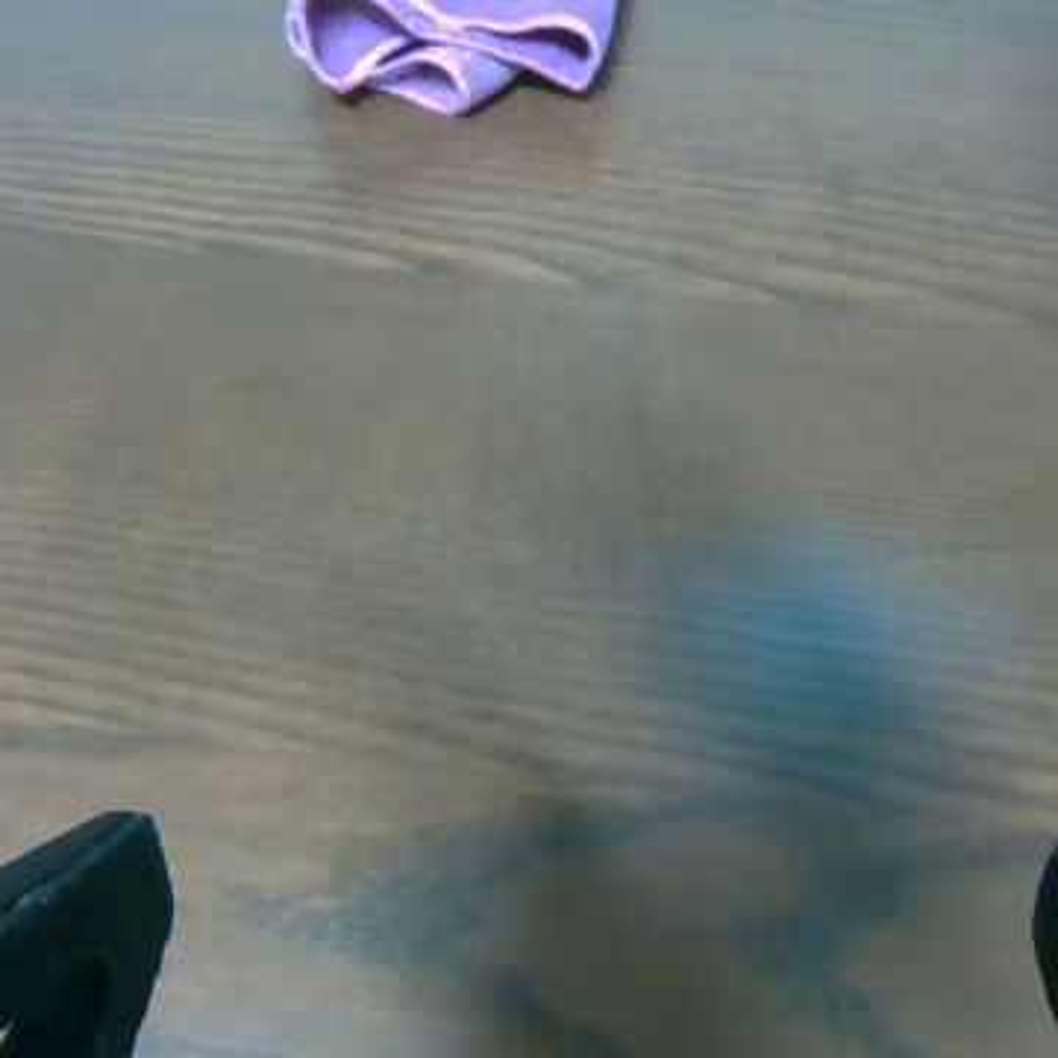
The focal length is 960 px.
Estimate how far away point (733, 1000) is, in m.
0.217
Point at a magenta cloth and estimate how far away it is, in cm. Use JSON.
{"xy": [442, 54], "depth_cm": 37.8}
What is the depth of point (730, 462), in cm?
30.0
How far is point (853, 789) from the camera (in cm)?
24.5
